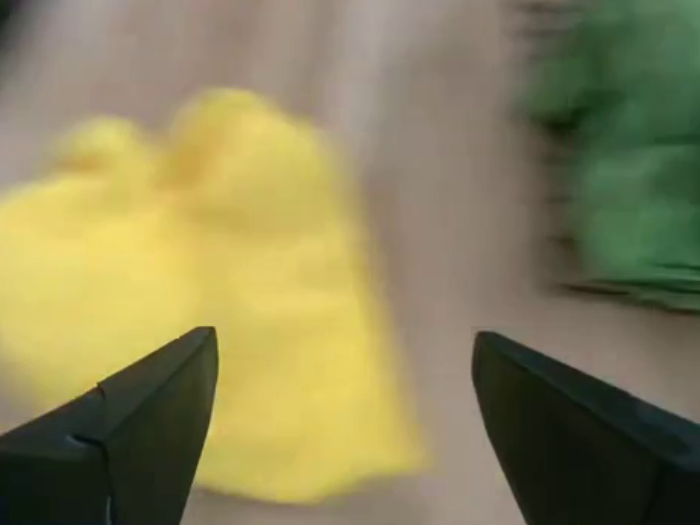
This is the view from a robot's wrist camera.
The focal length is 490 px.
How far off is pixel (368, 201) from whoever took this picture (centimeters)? 26.7 centimeters
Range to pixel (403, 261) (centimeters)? 25.5 centimeters
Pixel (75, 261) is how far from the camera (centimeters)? 17.2 centimeters
